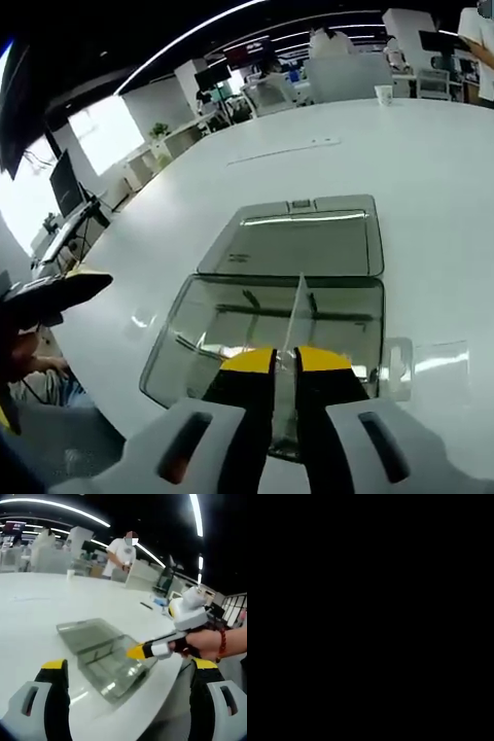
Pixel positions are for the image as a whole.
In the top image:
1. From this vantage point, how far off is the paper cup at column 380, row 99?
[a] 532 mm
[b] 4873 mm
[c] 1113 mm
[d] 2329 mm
a
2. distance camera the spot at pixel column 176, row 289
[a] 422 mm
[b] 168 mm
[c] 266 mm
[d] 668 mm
c
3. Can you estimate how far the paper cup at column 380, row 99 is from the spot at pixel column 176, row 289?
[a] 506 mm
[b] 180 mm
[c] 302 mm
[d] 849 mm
d
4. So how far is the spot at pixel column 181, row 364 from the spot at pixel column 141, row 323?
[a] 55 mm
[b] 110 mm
b
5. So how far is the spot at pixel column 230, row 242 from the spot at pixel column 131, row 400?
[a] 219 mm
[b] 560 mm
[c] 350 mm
a
